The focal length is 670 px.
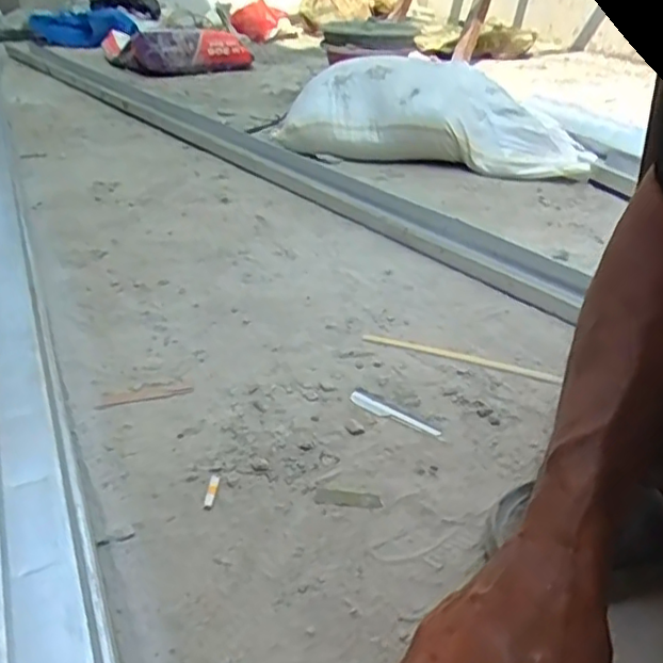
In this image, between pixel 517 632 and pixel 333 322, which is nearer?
pixel 517 632

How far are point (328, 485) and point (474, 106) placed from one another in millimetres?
1048

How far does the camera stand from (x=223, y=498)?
594 mm

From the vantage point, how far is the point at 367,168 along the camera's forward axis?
1387 mm

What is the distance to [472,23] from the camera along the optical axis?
249.9cm

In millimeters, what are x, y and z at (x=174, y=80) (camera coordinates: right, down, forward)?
(-480, -767, 2035)

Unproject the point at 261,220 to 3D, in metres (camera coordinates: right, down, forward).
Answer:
(-0.121, -0.193, 1.155)

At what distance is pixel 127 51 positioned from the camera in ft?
7.198

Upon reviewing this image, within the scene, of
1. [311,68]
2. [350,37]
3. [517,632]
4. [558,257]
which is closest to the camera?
[517,632]

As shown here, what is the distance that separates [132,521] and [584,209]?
1.031 metres

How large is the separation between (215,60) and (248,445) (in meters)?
1.899

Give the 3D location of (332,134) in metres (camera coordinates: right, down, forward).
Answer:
(0.001, -0.422, 1.431)

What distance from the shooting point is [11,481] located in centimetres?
53.5

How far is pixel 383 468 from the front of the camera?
63.1 cm

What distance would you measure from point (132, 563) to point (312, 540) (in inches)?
5.75

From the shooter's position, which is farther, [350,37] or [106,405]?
[350,37]

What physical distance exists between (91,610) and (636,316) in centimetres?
38.3

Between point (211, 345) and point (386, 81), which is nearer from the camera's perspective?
point (211, 345)

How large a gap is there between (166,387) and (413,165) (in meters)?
0.864

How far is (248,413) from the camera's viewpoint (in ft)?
2.282

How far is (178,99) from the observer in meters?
1.923

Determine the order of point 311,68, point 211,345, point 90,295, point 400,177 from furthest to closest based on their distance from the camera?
point 311,68
point 400,177
point 90,295
point 211,345

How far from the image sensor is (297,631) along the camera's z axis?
48.8cm
